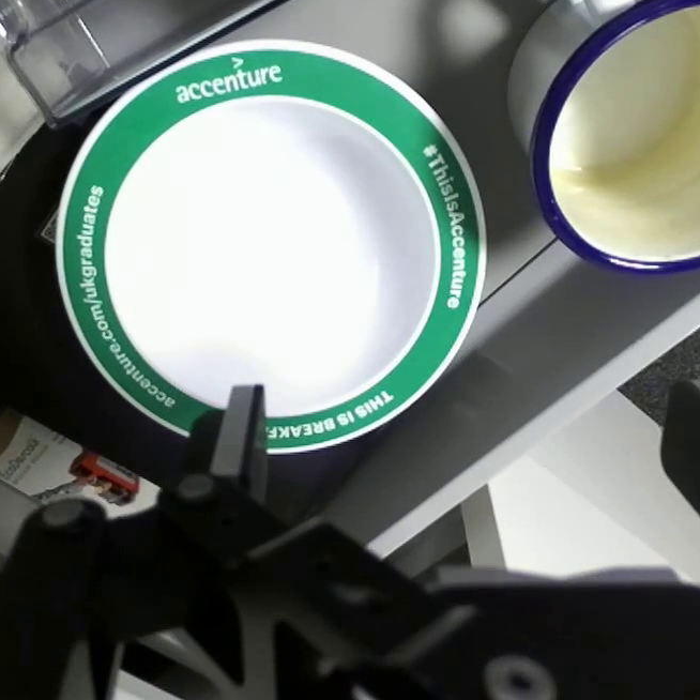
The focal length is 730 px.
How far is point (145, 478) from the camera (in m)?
0.362
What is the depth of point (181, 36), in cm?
22.9
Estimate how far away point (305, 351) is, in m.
0.307
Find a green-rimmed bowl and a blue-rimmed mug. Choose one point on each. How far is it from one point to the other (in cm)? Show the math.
Green-rimmed bowl: pixel (270, 250), depth ≈ 29.6 cm
Blue-rimmed mug: pixel (693, 134), depth ≈ 28.8 cm
Gap in the image plane ≈ 17.2 cm
Depth gap = 29.6 − 28.8 = 0.8 cm
Distance = √(gap in the image plane² + depth gap²) = √(17.2² + 0.8²) = 17.2 cm
